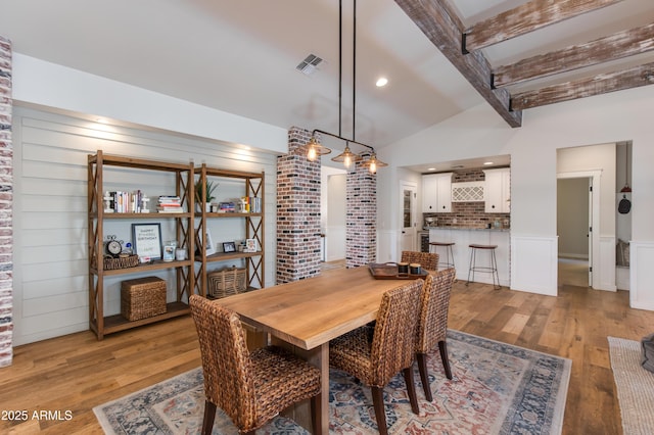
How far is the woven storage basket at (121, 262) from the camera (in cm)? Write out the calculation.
Endpoints: (103, 263), (139, 260)
True size ≈ 37.6 cm
Apparent size = √((139 - 103)² + (263 - 260)²) = 36 px
Focal length ≈ 310 px
Distance = focal length · true size / apparent size = 310 · 37.6 / 36 = 323.8 cm
